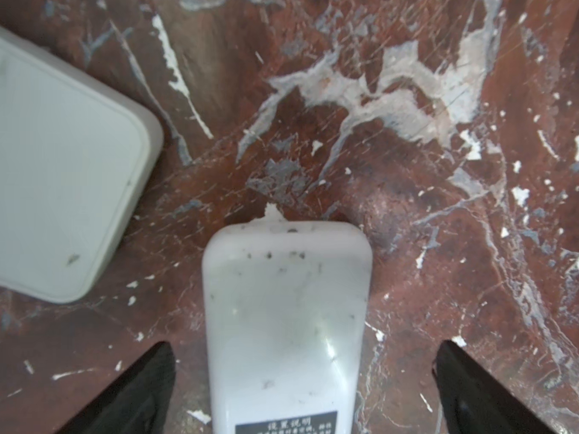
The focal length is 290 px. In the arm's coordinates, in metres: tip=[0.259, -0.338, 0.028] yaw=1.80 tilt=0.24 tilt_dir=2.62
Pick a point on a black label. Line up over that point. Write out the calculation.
Black label: at (287, 429)
Spot straight below the gripper: (301, 355)
Gap right in the picture ≈ -0.005 m
Gap up in the picture ≈ -0.031 m
Picture right, in the arm's axes = (cos(yaw), sin(yaw)) = (cos(1.80), sin(1.80)) = (-0.227, 0.974)
Picture up, in the arm's axes = (-sin(yaw), cos(yaw)) = (-0.974, -0.227)
Move = gap right × picture right + gap up × picture up = -0.005 × (-0.227, 0.974) + (-0.031) × (-0.974, -0.227) = (0.031, 0.002) m
New position = tip + move = (0.259, -0.338) + (0.031, 0.002) = (0.290, -0.336) m
Distance to move = √(0.031² + 0.002²) = 0.031 m
Lined up already (within 0.02 m)? 0.031 ≥ 0.02, so no
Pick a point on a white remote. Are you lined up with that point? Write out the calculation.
White remote: at (285, 316)
Spot straight below the gripper: (301, 355)
Gap right in the picture ≈ -0.006 m
Gap up in the picture ≈ 0.016 m
Picture right, in the arm's axes = (cos(yaw), sin(yaw)) = (cos(1.80), sin(1.80)) = (-0.227, 0.974)
Picture up, in the arm's axes = (-sin(yaw), cos(yaw)) = (-0.974, -0.227)
Move = gap right × picture right + gap up × picture up = -0.006 × (-0.227, 0.974) + 0.016 × (-0.974, -0.227) = (-0.014, -0.009) m
New position = tip + move = (0.259, -0.338) + (-0.014, -0.009) = (0.245, -0.347) m
Distance to move = √((-0.014)² + (-0.009)²) = 0.017 m
Lined up (within 0.02 m)? 0.017 < 0.02, so yes
